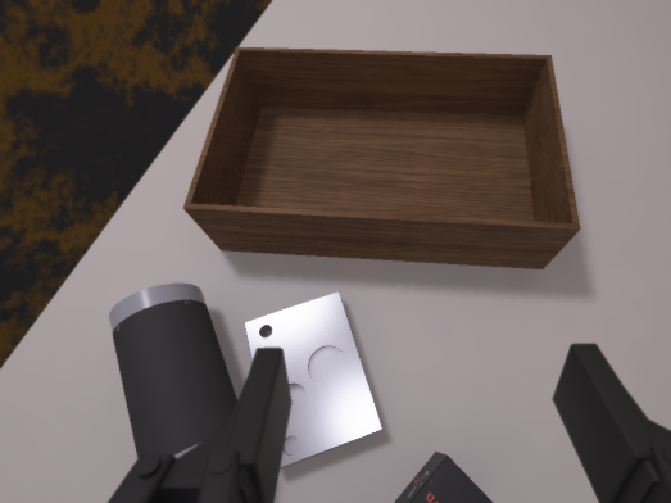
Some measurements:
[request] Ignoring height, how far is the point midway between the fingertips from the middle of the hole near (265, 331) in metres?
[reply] About 0.124 meters.
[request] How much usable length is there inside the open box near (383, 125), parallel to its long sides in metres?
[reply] About 0.288 meters.
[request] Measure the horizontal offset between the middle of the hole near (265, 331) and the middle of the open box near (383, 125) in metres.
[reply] About 0.187 meters.
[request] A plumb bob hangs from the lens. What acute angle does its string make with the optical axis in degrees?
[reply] About 25°.
